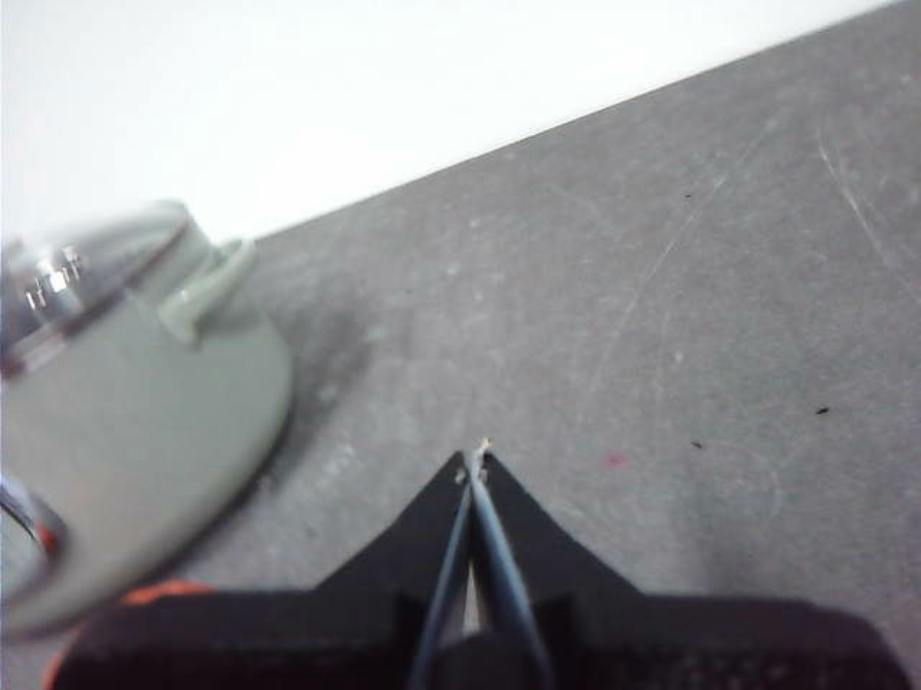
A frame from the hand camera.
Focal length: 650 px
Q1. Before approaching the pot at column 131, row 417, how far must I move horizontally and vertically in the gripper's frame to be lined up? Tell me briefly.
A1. It's 6.3 inches left and 2.9 inches down.

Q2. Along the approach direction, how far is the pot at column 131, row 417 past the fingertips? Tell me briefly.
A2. Looks like 6.4 inches.

